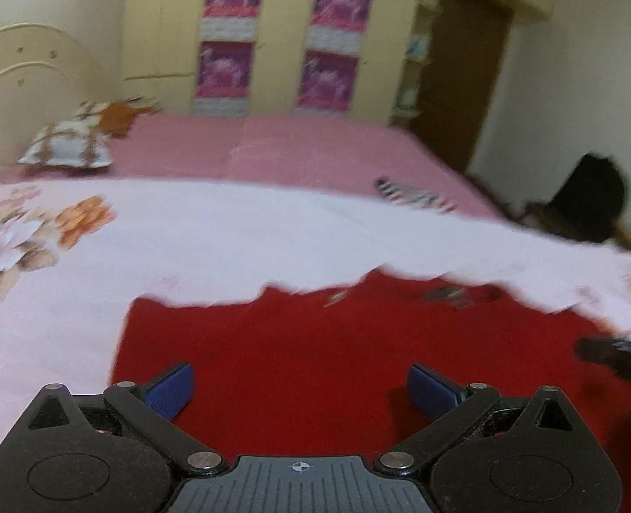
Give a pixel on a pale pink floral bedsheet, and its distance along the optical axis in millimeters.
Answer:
[222,229], 280 millimeters

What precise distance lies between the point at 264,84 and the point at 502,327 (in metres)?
2.332

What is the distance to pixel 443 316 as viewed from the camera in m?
0.222

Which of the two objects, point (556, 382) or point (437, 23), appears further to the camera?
point (437, 23)

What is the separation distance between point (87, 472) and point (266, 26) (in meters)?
2.441

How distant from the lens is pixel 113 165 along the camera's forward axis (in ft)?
3.433

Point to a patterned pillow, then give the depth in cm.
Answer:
(68, 145), 89.0 cm

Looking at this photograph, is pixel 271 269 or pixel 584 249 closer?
pixel 271 269

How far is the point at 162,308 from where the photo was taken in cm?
16.5

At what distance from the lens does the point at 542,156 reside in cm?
225.0

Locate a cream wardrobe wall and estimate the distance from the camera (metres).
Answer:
[161,49], 1.797 metres

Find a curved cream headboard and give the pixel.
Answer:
[11, 84]

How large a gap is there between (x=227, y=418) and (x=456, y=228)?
0.328m

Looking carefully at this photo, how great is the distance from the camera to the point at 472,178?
10.536ft

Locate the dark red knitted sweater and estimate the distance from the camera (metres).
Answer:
[301, 356], 0.168 metres

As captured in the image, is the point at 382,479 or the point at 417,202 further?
the point at 417,202

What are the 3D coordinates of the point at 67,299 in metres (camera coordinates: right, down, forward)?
(-0.175, 0.026, 0.184)

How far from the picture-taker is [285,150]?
1168 millimetres

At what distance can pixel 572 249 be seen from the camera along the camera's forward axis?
42.1 cm

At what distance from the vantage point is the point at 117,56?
1679 mm

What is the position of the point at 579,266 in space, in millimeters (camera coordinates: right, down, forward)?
(396, 3, 377)

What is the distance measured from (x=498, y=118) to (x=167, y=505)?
142.89 inches
